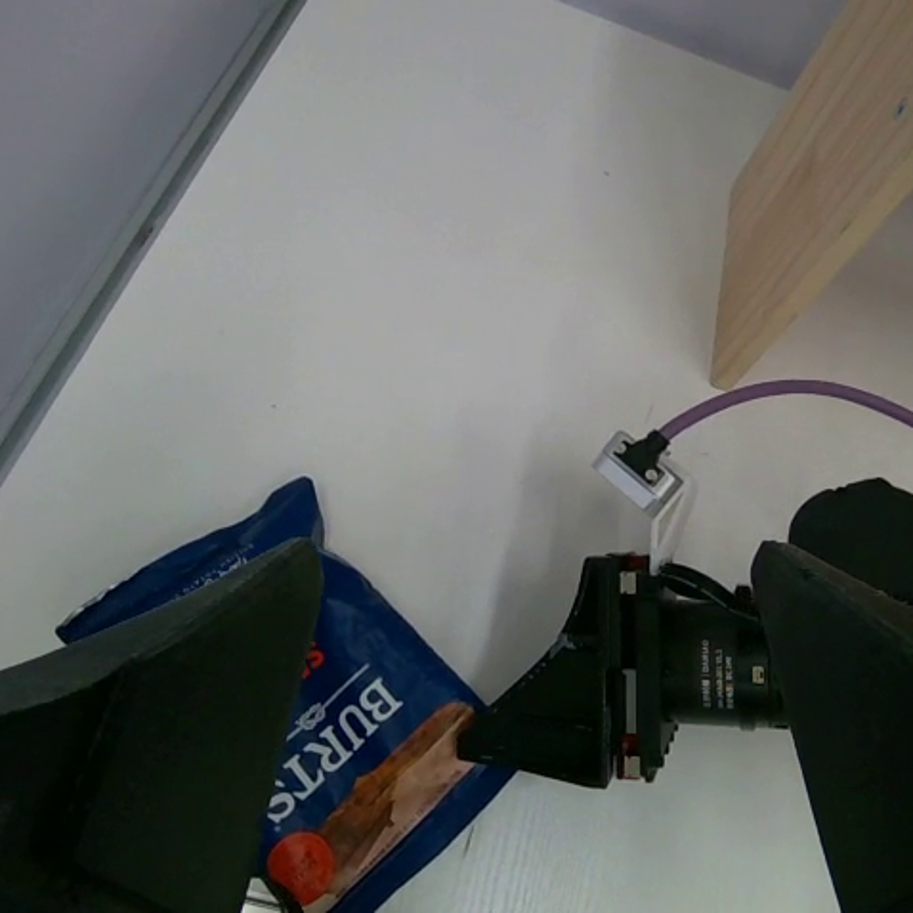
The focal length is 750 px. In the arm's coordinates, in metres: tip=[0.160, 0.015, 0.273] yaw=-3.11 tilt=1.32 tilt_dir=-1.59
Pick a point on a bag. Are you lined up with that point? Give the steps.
Bag: at (375, 694)
Where the gripper would land, going straight down: (429, 720)
Error right in the picture: about -0.029 m
Error up in the picture: about 0.008 m
Picture right, in the arm's axes = (cos(yaw), sin(yaw)) = (cos(-3.11), sin(-3.11)) = (-1.000, -0.032)
Picture up, in the arm's axes = (-sin(yaw), cos(yaw)) = (0.032, -1.000)
Move = error right * picture right + error up * picture up = -0.029 * (-1.000, -0.032) + 0.008 * (0.032, -1.000) = (0.029, -0.007) m
Target = tip + move = (0.160, 0.015) + (0.029, -0.007) = (0.189, 0.008) m
Distance to move = sqrt(0.029^2 + (-0.007)^2) = 0.030 m
Lined up (within 0.02 m)? 0.030 >= 0.02, so no
